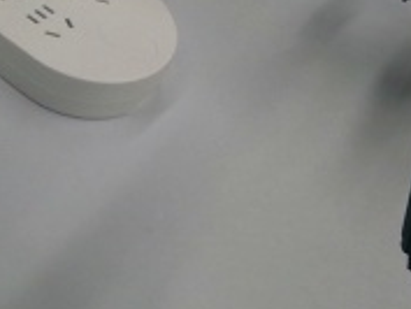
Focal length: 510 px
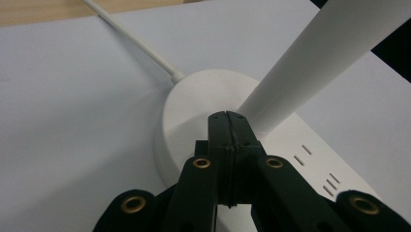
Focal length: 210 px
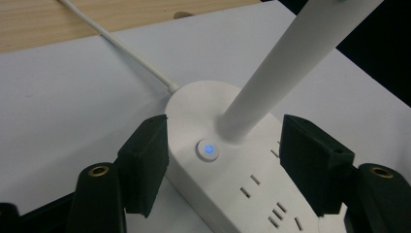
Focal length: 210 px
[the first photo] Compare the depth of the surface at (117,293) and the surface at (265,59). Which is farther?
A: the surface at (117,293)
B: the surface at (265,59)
B
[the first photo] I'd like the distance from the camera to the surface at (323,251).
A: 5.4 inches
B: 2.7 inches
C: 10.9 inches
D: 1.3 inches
C
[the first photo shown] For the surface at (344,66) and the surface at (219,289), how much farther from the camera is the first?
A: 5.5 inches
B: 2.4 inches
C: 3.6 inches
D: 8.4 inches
A
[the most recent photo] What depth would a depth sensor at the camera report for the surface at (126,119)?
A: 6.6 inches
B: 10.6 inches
A
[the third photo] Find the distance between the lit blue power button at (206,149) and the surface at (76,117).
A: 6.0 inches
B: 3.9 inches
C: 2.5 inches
B
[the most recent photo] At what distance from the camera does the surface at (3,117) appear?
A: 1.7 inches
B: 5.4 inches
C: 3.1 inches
B
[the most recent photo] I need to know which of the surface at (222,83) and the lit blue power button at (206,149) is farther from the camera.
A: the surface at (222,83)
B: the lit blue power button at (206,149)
A
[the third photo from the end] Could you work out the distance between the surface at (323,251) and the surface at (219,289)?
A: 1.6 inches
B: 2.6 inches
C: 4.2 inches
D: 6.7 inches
B
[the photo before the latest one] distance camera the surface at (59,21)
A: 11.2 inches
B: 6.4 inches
B
